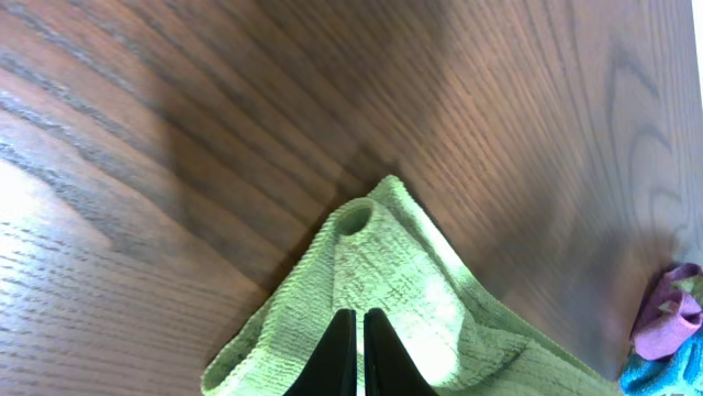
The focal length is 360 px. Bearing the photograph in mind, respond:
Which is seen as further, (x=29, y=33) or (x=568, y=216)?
(x=568, y=216)

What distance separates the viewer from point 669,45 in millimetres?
290

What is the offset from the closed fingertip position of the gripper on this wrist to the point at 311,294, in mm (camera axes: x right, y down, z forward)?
(-18, 8, 61)

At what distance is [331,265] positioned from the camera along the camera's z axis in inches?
6.17

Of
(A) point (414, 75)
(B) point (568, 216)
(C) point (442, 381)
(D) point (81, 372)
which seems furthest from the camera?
(B) point (568, 216)

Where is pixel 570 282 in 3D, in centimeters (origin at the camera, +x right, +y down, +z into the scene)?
(20.0, 7.7, 32.6)

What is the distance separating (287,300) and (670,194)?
46.5 cm

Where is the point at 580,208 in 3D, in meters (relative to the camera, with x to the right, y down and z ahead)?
(0.186, 0.008, 0.291)

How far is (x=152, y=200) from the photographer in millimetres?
121

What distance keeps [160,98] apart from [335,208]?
0.081 metres

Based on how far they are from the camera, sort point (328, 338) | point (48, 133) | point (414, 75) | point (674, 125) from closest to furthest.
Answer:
point (328, 338) → point (48, 133) → point (414, 75) → point (674, 125)

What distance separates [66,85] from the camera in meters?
0.100

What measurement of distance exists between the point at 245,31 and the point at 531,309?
0.299 m

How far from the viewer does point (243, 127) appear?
12.9 cm

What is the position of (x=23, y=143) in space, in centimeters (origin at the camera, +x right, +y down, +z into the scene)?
(-9.2, -1.5, 9.9)

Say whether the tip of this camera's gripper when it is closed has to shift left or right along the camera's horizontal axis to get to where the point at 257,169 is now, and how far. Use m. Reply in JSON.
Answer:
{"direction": "left", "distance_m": 0.036}

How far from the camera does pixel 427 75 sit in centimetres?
16.7

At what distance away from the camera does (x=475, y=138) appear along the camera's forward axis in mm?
197

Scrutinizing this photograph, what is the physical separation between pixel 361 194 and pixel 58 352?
0.415 ft

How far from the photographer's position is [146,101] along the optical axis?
0.365ft

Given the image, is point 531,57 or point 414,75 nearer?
point 414,75

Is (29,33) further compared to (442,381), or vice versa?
(442,381)

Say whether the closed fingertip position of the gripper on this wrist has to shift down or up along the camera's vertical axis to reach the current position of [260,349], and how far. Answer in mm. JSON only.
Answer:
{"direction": "down", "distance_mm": 29}

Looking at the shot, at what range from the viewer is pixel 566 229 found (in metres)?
0.289

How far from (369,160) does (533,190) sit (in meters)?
0.143

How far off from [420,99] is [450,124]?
0.026 metres

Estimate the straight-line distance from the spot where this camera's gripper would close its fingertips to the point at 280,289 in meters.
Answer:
0.066
